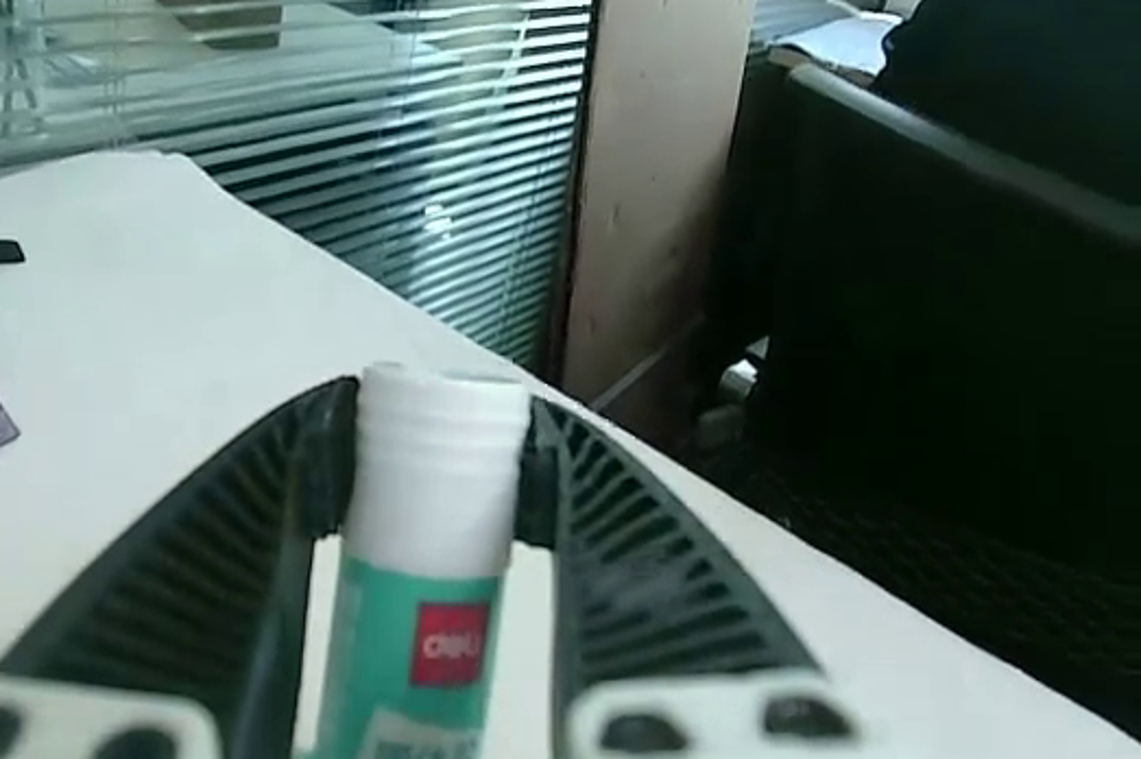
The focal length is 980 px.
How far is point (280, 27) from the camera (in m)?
0.903
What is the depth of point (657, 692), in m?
0.080
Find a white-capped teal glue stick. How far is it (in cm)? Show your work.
Position in the image: (430, 517)
Edge pixels: (342, 572), (500, 591)
Apparent span = sqrt((500 - 342)^2 + (591 - 572)^2) = 159 px
True span: about 2.0 cm
Depth = focal length * true span / apparent span = 980 * 2.0 / 159 = 12.3 cm
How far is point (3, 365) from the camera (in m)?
0.465
